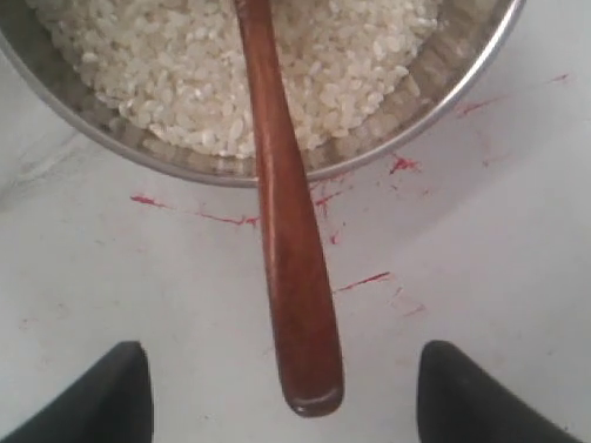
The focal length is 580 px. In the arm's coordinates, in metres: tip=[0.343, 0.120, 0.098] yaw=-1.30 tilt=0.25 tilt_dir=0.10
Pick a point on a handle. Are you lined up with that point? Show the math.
Handle: pixel (294, 260)
Going straight down, the gripper lands at: (273, 381)
Offset right in the picture ≈ 0.005 m
Offset up in the picture ≈ 0.029 m
Picture right, in the arm's axes = (cos(yaw), sin(yaw)) = (cos(-1.30), sin(-1.30)) = (0.267, -0.964)
Picture up, in the arm's axes = (-sin(yaw), cos(yaw)) = (0.964, 0.267)
Move = offset right × picture right + offset up × picture up = 0.005 × (0.267, -0.964) + 0.029 × (0.964, 0.267) = (0.029, 0.003) m
New position = tip + move = (0.343, 0.120) + (0.029, 0.003) = (0.372, 0.123) m
Distance to move = √(0.029² + 0.003²) = 0.029 m
Lined up (within 0.02 m)? 0.029 ≥ 0.02, so no
